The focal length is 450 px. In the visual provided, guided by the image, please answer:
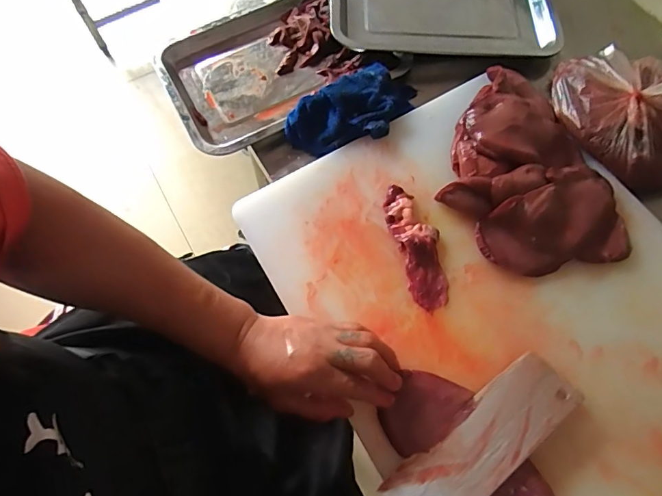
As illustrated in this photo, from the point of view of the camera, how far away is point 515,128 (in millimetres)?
511

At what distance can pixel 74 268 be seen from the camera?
36.3 cm

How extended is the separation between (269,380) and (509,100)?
0.412m

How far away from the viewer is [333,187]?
1.735 ft

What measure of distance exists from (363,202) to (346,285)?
102 millimetres

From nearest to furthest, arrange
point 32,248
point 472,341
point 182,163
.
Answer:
point 32,248 < point 472,341 < point 182,163

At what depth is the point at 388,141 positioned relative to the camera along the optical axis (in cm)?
54.8

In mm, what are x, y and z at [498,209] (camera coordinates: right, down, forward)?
(177, -41, 481)

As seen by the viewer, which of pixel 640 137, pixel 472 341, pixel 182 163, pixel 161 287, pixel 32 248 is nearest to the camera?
pixel 32 248

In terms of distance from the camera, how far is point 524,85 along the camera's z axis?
0.565m

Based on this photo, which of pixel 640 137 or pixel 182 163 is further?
pixel 182 163

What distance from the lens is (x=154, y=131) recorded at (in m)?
1.721

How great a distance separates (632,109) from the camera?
51.0 cm

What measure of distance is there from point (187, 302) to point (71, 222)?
0.112 meters

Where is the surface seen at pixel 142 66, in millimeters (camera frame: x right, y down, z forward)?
(-664, -641, 1612)

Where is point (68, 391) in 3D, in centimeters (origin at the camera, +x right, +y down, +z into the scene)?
(-16.0, 8.8, 27.8)

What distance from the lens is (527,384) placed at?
1.400 feet

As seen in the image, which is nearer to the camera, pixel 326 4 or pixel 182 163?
pixel 326 4

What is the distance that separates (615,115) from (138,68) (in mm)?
1576

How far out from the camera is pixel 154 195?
1.792m

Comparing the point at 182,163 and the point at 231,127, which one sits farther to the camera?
the point at 182,163

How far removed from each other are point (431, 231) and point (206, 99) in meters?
0.339

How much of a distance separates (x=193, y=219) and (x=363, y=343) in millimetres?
1149
